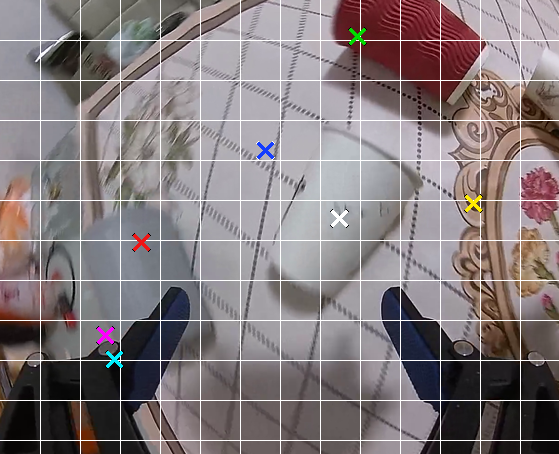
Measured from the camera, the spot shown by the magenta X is 272 mm away.
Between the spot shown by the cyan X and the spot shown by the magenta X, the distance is 277 mm.
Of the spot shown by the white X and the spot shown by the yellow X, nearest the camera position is the spot shown by the white X.
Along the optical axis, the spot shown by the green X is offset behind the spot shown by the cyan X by 104 mm.
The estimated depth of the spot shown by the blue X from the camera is 231 mm.
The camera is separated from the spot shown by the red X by 184 mm.
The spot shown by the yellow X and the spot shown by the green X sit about 153 mm from each other.
